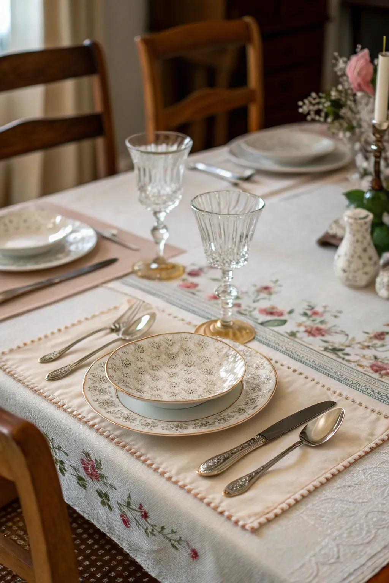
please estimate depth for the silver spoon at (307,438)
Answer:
1.264 meters.
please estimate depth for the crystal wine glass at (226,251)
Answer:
1.474 meters.
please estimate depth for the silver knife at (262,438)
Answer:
1.258 meters.
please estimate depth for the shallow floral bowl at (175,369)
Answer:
1.372 meters.
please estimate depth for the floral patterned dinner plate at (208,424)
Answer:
1.272 meters.
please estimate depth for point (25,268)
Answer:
1.699 meters.
